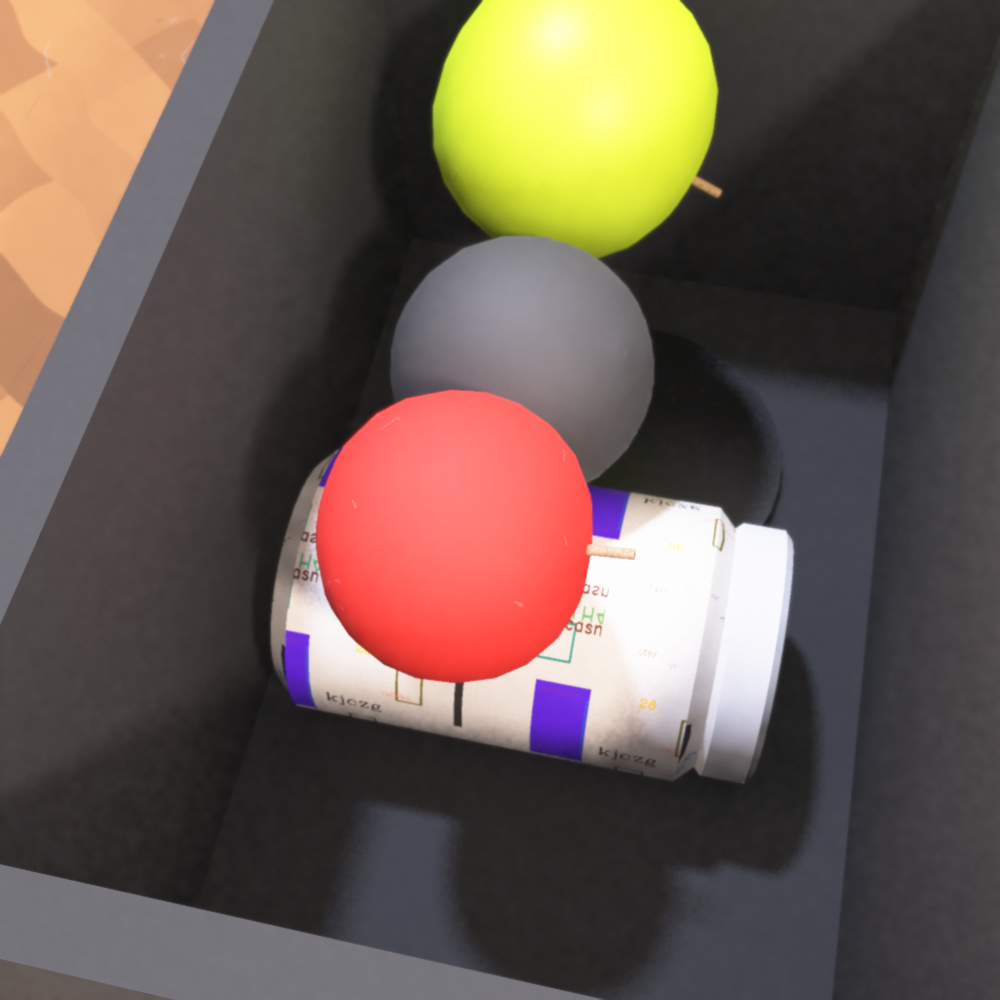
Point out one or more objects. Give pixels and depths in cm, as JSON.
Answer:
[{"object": "ball", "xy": [532, 341], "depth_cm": 31.0}]

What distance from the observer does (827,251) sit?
45.0 cm

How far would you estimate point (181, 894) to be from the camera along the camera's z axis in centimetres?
35.9

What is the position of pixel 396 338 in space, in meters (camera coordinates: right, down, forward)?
(-0.026, -0.040, 0.334)

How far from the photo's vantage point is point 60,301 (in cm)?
48.7

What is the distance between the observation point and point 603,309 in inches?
12.53

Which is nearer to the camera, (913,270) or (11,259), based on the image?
(913,270)

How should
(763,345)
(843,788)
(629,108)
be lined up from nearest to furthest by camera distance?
(629,108), (843,788), (763,345)

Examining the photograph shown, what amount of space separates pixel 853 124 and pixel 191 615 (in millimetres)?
239

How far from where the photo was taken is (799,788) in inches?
15.20

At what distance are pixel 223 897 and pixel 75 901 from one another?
17.3 centimetres

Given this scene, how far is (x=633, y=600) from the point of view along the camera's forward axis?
0.335 meters

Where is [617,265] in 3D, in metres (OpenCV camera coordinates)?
(0.042, -0.083, 0.479)

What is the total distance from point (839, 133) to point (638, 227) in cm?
9.7

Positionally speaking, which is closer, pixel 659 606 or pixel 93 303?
pixel 93 303

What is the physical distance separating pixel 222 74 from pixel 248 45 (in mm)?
10

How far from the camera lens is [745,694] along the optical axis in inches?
13.13

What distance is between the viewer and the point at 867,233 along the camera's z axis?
1.439 feet
